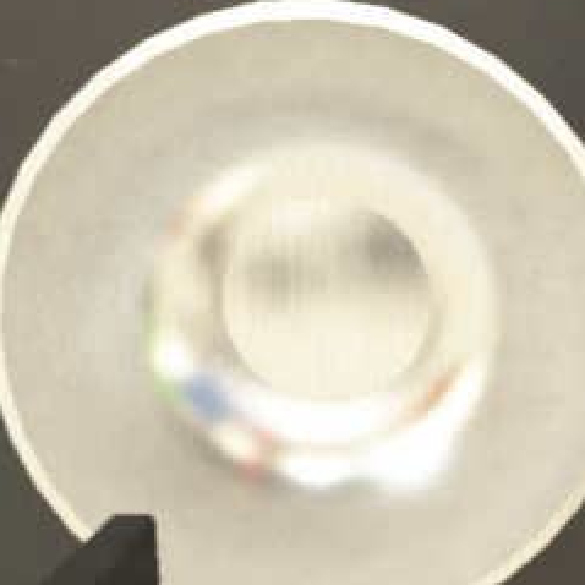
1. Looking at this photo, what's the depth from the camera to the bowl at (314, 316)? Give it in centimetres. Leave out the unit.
25.9
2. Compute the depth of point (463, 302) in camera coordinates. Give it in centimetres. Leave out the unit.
25.3
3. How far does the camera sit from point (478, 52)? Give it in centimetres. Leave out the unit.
19.6
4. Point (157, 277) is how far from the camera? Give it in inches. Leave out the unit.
10.0
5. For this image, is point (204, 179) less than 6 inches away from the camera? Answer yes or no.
no
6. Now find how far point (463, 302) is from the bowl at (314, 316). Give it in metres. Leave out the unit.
0.039
